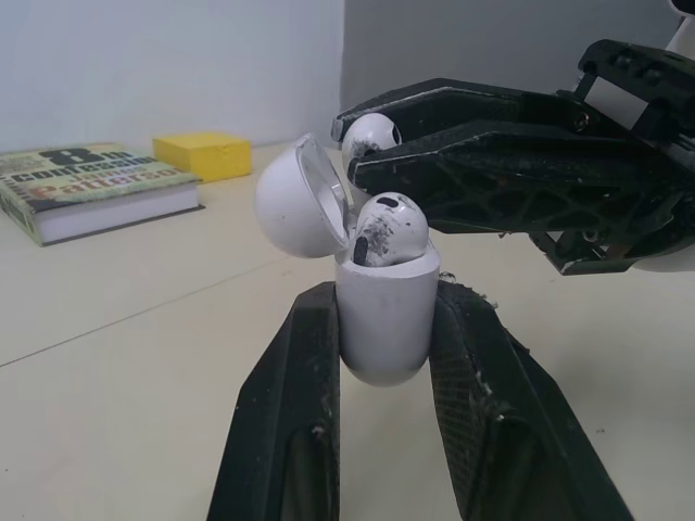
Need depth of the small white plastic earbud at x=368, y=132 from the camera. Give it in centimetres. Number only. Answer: 9.4
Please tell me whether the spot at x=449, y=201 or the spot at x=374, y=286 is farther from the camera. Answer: spot at x=449, y=201
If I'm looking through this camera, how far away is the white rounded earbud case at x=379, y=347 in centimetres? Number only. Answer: 8.1
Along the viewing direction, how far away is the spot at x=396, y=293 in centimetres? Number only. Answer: 7.6
